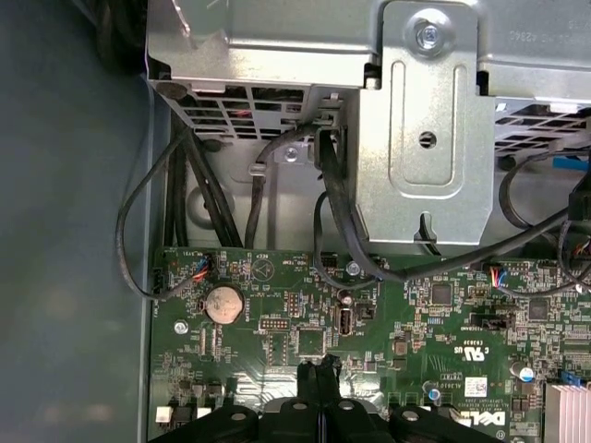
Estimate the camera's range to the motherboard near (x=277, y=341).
That's 20.7 cm.
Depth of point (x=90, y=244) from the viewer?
It's 14.0 cm away.
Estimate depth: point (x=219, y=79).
12.7 cm, roughly.
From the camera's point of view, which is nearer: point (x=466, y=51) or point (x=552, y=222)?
Should be point (x=466, y=51).
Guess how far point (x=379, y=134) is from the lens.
Its depth is about 12.6 cm.
